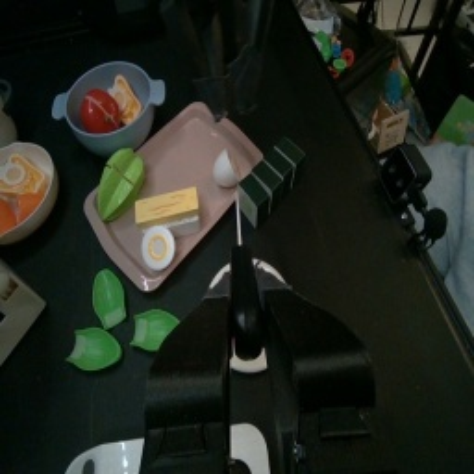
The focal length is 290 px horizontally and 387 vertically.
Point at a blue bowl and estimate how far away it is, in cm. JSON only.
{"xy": [150, 93], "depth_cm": 40.5}
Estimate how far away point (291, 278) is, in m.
0.34
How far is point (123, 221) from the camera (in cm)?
36.2
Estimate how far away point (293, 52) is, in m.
0.51
